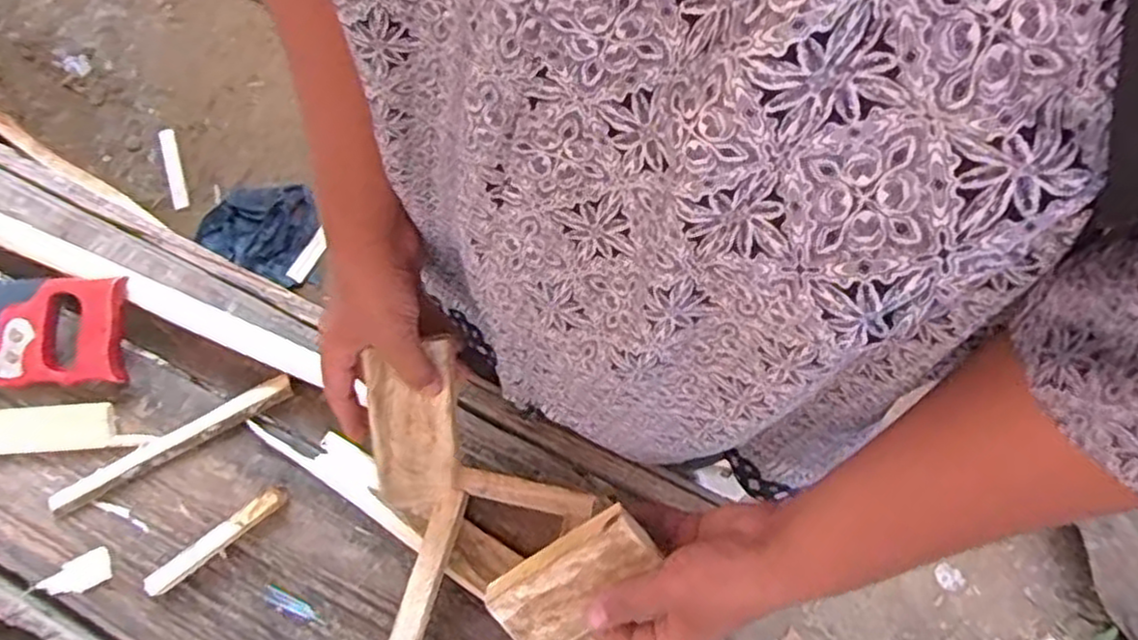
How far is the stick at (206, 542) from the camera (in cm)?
60.1
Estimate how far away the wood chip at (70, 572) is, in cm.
60.9
